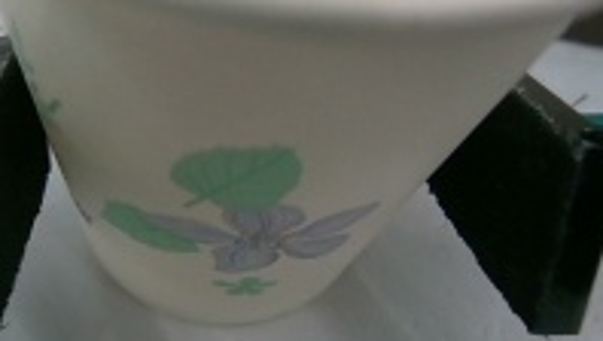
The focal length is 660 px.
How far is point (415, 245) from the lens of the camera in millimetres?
122

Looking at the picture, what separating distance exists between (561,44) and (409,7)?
0.122m

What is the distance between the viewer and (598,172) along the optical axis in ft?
0.252

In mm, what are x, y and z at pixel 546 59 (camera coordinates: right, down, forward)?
(49, -23, 145)

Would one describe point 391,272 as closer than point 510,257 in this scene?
No

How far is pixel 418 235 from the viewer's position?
0.123 metres

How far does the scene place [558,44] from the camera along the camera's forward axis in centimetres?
14.7

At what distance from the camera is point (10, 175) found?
0.079m

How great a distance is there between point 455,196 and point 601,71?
0.200 feet

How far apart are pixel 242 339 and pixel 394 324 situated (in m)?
0.025

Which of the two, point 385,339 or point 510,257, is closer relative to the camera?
point 510,257

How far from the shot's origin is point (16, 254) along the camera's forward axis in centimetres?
8.3

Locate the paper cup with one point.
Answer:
(269, 56)

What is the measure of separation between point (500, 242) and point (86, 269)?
0.067m

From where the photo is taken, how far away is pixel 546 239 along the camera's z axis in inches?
3.25

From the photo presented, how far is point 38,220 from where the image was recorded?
4.61 inches

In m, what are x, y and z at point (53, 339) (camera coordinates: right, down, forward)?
(-0.041, 0.028, 0.107)
